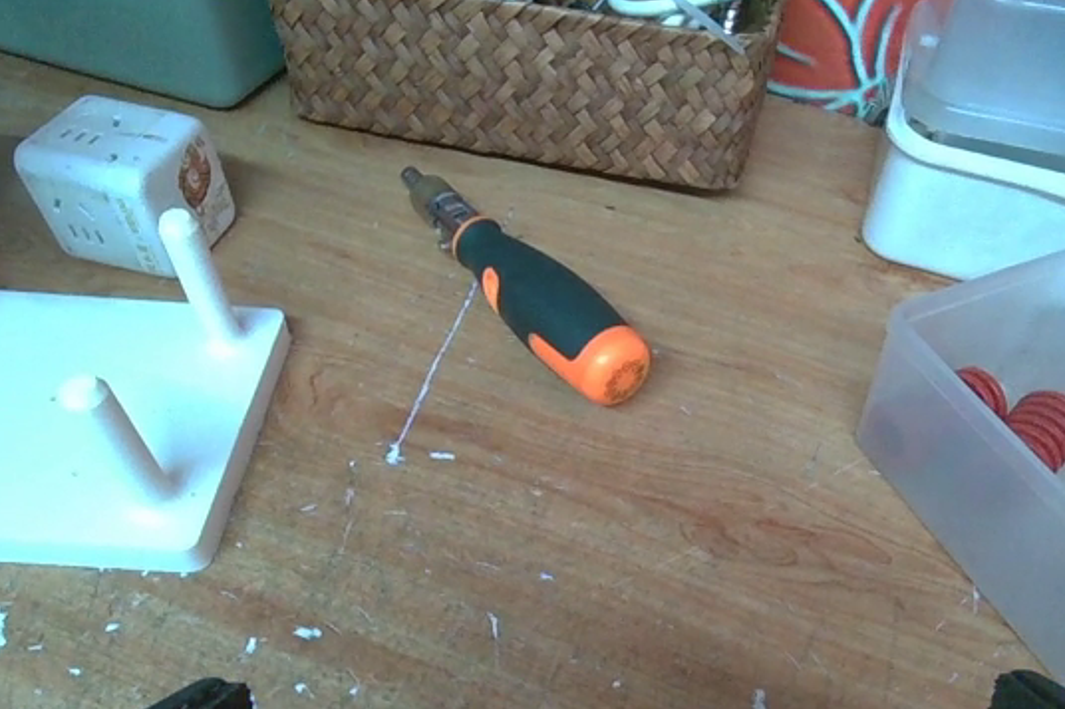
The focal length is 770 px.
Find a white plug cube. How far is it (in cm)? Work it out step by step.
Position in the image: (106, 173)
Edges: (108, 262), (141, 106)
Size in pixels = √((141 − 108)² + (262 − 106)²) = 159 px
True size ≈ 7.0 cm
Depth = focal length × true size / size in pixels = 770 × 7.0 / 159 = 33.9 cm
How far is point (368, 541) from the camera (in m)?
0.284
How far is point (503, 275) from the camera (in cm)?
33.7
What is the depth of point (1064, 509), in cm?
23.6
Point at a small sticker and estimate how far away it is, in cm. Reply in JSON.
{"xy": [195, 173], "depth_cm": 34.7}
